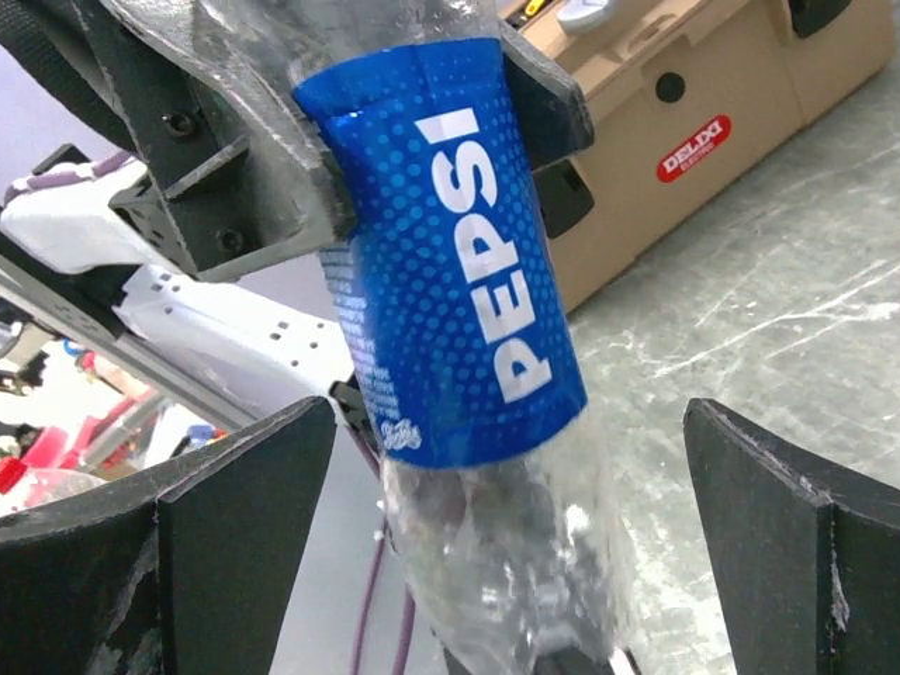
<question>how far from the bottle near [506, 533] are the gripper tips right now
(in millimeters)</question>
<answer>36</answer>
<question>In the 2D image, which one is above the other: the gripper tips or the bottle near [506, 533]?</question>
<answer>the gripper tips</answer>
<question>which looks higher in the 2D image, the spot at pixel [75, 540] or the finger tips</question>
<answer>the finger tips</answer>
